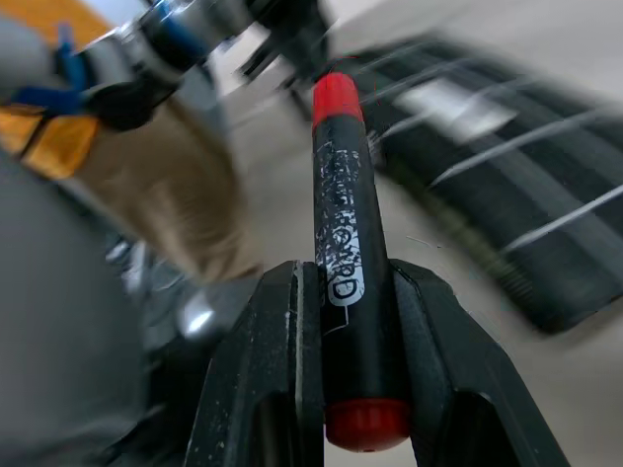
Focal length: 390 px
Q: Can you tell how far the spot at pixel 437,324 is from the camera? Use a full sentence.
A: The camera's distance to the spot at pixel 437,324 comes out to 0.065 meters.
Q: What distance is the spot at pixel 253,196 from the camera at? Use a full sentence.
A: The photo places the spot at pixel 253,196 at a depth of 0.325 meters.
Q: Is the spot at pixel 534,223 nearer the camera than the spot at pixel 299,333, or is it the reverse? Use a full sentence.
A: Measured from the camera, the closer of the spot at pixel 534,223 and the spot at pixel 299,333 is the spot at pixel 299,333.
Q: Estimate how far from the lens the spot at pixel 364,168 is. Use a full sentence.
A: In camera coordinates, the spot at pixel 364,168 has a depth of 0.105 meters.
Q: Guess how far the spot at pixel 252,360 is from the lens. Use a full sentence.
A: Judging by eye, the spot at pixel 252,360 is 0.060 meters from the camera.
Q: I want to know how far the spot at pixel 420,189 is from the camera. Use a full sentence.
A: In camera coordinates, the spot at pixel 420,189 has a depth of 0.220 meters.
